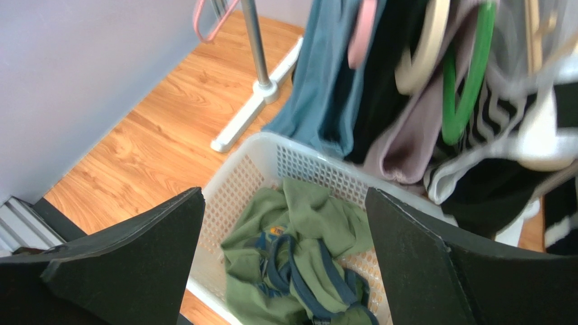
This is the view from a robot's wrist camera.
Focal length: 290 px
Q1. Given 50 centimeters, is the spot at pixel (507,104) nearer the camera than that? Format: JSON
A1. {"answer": true}

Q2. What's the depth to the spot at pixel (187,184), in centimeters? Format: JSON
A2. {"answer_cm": 59.0}

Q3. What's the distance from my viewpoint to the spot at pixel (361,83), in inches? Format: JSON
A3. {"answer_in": 9.8}

